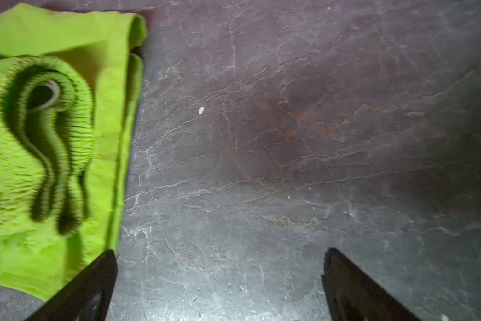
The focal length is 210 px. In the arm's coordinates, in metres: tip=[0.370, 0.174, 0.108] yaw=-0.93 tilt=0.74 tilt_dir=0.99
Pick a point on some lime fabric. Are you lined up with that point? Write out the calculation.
Lime fabric: pixel (22, 173)
Spot straight below the gripper: (247, 229)
Gap right in the image ~ -0.184 m
Gap up in the image ~ 0.046 m
Image right, in the arm's axes = (cos(yaw), sin(yaw)) = (cos(-0.93), sin(-0.93)) = (0.598, -0.802)
Image up, in the arm's axes = (-sin(yaw), cos(yaw)) = (0.802, 0.598)
Move = gap right * image right + gap up * image up = -0.184 * (0.598, -0.802) + 0.046 * (0.802, 0.598) = (-0.073, 0.175) m
New position = tip + move = (0.370, 0.174) + (-0.073, 0.175) = (0.297, 0.349) m
Distance to move = sqrt((-0.073)**2 + 0.175**2) = 0.190 m
Lined up (within 0.02 m)? 0.190 >= 0.02, so no
